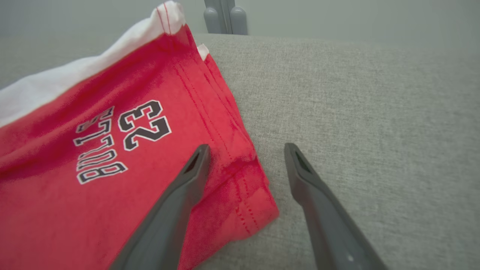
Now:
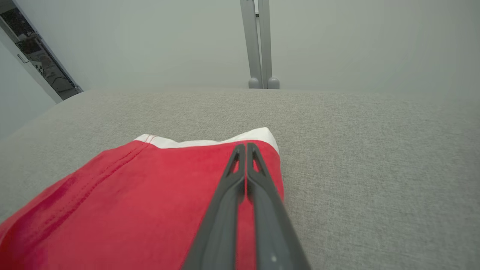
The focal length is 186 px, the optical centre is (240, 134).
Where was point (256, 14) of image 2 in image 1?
out of view
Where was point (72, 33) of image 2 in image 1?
out of view
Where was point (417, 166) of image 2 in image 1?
[433, 232]
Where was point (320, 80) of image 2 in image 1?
[300, 11]
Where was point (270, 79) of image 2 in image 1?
[234, 10]
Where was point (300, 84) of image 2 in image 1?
[273, 18]
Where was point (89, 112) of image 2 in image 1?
out of view
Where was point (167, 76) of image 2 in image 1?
[92, 9]
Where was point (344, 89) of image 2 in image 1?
[330, 25]
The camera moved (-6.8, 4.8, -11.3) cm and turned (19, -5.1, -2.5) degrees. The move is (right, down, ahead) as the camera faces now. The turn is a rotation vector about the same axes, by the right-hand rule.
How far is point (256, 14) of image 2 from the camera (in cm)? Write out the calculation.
Same point in image 1: out of view, so can't triangulate
Estimated depth ≈ 52.3 cm
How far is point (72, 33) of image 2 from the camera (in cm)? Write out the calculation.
Same point in image 1: out of view, so can't triangulate
Estimated depth ≈ 75.3 cm
